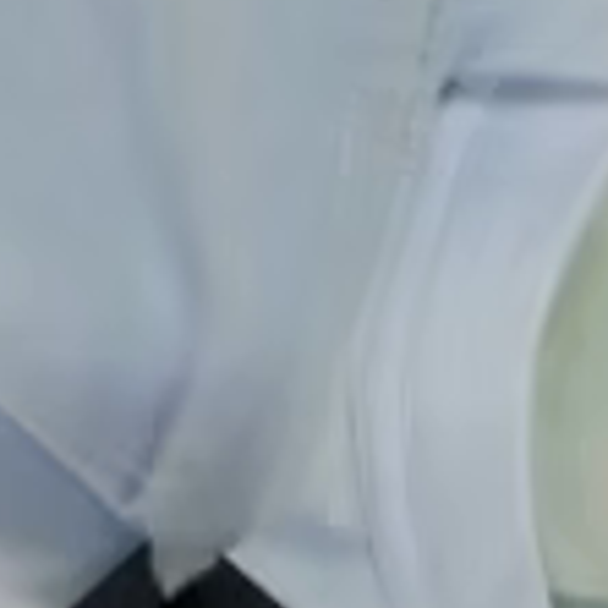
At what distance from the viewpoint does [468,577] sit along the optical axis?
0.26 meters

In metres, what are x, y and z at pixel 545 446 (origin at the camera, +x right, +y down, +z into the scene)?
(0.046, 0.027, 0.247)

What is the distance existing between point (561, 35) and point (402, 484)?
9.4 cm

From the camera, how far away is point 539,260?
0.750ft

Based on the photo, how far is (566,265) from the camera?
22.8 centimetres

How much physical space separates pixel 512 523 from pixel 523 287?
51 mm

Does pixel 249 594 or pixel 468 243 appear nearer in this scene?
pixel 249 594

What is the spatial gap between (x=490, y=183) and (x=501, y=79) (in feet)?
0.06

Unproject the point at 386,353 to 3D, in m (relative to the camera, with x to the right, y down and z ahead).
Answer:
(0.016, 0.009, 0.243)

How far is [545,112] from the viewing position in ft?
0.71

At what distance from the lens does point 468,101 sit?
220 mm

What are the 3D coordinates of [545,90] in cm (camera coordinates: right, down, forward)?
(4.0, -3.5, 21.6)

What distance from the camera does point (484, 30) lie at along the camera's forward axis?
0.21 meters

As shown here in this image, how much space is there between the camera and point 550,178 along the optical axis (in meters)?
0.22

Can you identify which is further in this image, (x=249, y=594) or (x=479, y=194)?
(x=479, y=194)

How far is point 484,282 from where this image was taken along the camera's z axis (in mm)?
233

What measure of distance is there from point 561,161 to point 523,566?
8.6cm

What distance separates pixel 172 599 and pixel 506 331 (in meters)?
0.09

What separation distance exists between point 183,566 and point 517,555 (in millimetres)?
98

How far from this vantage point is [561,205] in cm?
22.3
